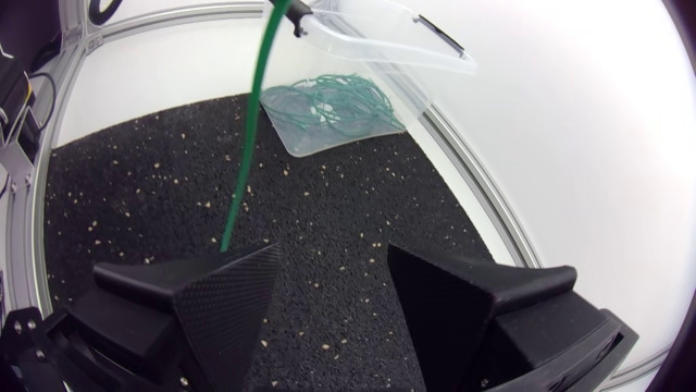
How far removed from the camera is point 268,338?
7.45 inches

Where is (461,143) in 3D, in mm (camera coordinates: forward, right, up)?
(446, 247, 81)

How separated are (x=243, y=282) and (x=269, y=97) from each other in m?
0.318

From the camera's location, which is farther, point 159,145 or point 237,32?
point 237,32

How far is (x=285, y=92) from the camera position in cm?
35.1

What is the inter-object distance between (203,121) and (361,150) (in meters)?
0.228

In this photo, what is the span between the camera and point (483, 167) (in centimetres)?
43.4

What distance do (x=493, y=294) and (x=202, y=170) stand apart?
286 millimetres

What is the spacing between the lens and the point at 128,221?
189 mm

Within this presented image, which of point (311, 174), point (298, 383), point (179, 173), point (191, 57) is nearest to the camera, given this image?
point (298, 383)

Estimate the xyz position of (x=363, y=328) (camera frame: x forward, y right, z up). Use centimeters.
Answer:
(22.4, 2.7, -14.9)

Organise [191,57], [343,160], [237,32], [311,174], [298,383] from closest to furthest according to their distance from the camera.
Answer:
1. [298,383]
2. [311,174]
3. [343,160]
4. [191,57]
5. [237,32]

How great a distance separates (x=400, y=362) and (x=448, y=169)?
35.0cm

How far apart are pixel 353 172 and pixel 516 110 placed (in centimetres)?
33.0

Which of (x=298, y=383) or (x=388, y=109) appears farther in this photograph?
(x=388, y=109)

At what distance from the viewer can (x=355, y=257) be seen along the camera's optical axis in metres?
0.266

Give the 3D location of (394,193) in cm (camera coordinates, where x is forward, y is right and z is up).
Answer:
(33.7, 7.8, -1.3)

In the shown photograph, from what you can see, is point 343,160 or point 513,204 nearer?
point 343,160

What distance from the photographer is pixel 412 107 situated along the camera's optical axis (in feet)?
1.166

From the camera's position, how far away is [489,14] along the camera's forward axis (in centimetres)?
31.9

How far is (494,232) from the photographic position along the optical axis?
39.9 centimetres

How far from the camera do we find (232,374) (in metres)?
0.060

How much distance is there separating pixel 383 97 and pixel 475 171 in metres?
0.252
